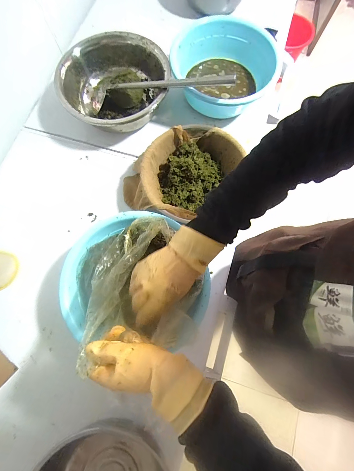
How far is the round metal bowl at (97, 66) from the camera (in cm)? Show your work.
Edge pixels: (53, 78), (170, 77)
Actual size ≈ 38.0 cm
Size in the image = sqrt((170 - 53)^2 + (78 - 77)^2) = 117 px
Focal length ≈ 220 px
Depth = focal length * actual size / size in the image = 220 * 38.0 / 117 = 71.5 cm
